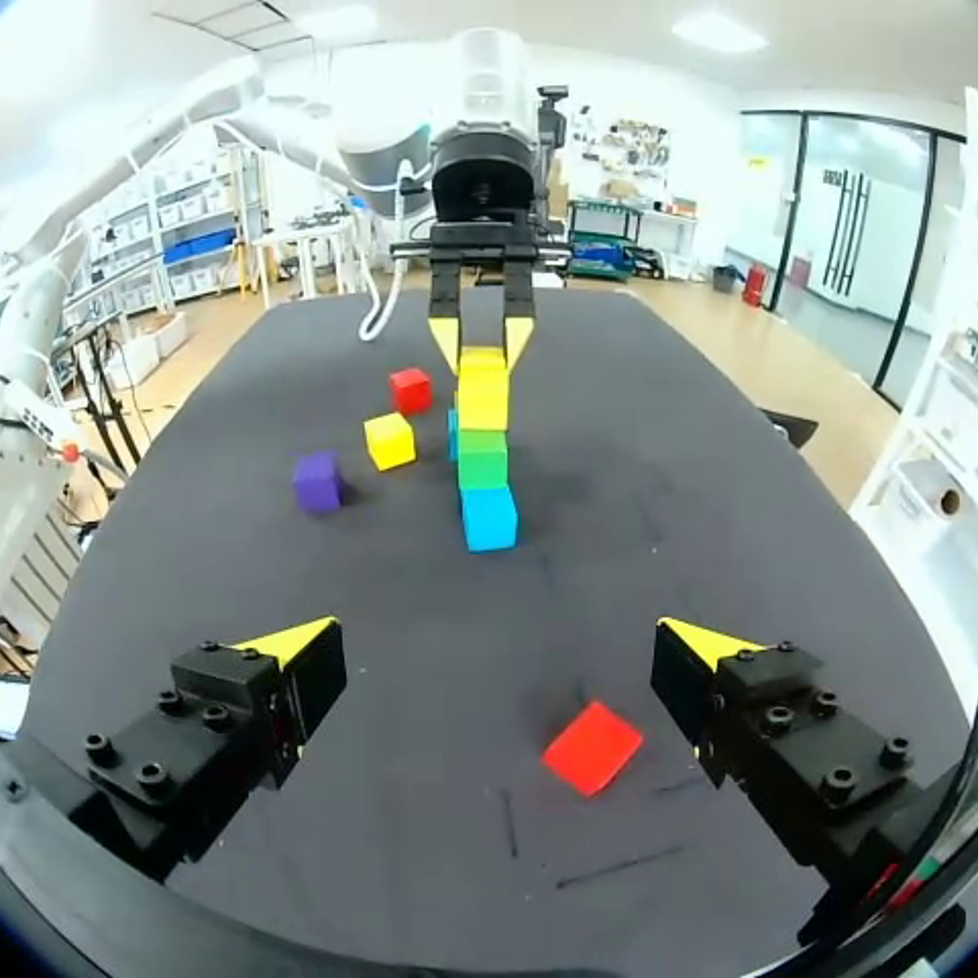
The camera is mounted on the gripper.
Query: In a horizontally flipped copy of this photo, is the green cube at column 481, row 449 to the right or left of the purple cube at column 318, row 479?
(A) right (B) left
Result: (B) left
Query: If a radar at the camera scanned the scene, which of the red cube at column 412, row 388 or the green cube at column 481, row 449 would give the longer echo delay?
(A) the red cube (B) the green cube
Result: (A) the red cube
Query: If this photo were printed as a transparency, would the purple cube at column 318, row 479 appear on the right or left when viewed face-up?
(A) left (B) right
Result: (A) left
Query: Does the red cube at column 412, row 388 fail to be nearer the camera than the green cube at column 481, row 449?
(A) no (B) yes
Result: (B) yes
